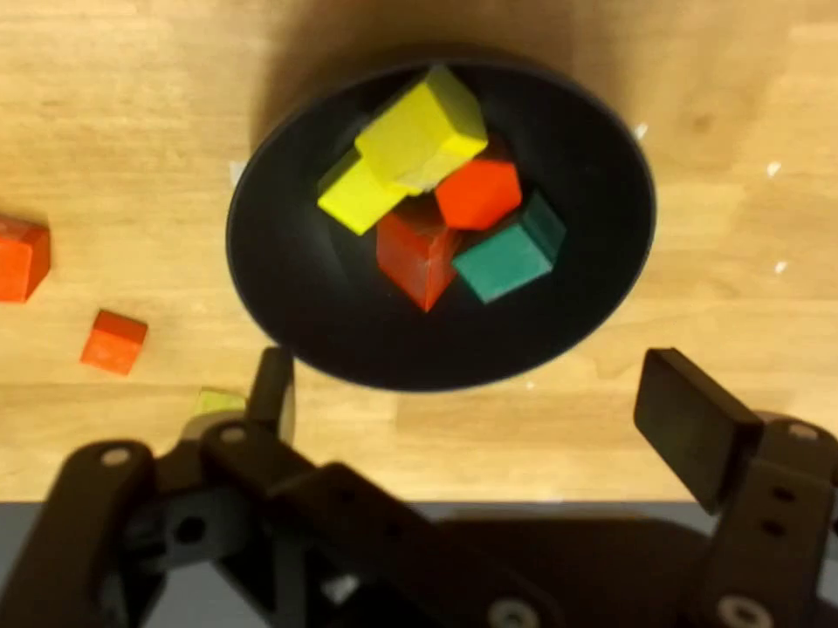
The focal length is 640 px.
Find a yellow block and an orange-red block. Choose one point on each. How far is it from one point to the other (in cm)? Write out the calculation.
Yellow block: pixel (408, 144), depth ≈ 25.4 cm
Orange-red block: pixel (481, 194), depth ≈ 27.7 cm
Gap across the image ≈ 3.7 cm
Depth gap = 27.7 - 25.4 = 2.3 cm
Straight-line distance = √(gap across the image² + depth gap²) = √(3.7² + 2.3²) = 4.4 cm
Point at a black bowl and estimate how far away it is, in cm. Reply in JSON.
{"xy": [319, 296], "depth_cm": 32.0}
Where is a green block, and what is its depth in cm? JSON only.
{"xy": [504, 259], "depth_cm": 28.8}
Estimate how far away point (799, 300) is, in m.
0.370
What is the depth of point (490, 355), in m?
0.320
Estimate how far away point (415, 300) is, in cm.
34.1
